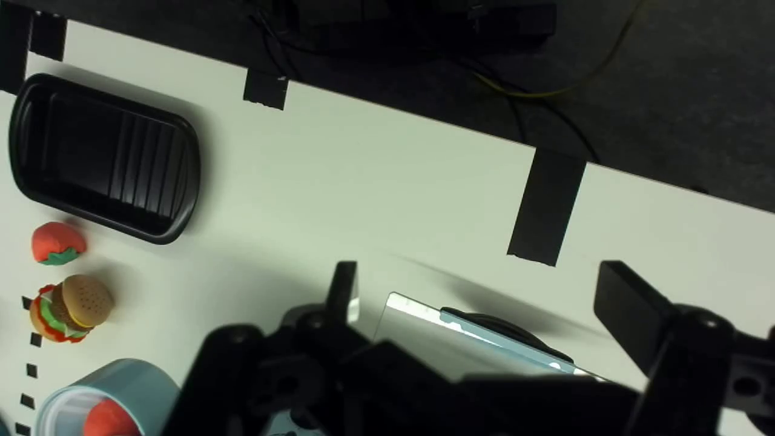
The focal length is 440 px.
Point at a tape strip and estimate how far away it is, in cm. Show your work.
Position in the image: (555, 176)
Edges: (530, 260), (562, 153)
Size in pixels = sqrt((562 - 530)**2 + (260 - 153)**2) = 112 px
Actual size ~ 11.2 cm
Depth = focal length * actual size / size in pixels = 440 * 11.2 / 112 = 44.0 cm
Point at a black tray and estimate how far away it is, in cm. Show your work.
Position in the image: (106, 150)
Edges: (83, 217), (123, 98)
Size in pixels = sqrt((123 - 83)**2 + (217 - 98)**2) = 126 px
Actual size ~ 15.3 cm
Depth = focal length * actual size / size in pixels = 440 * 15.3 / 126 = 53.4 cm
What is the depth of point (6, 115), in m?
0.573
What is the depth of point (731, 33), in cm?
106.3
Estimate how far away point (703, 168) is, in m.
1.120
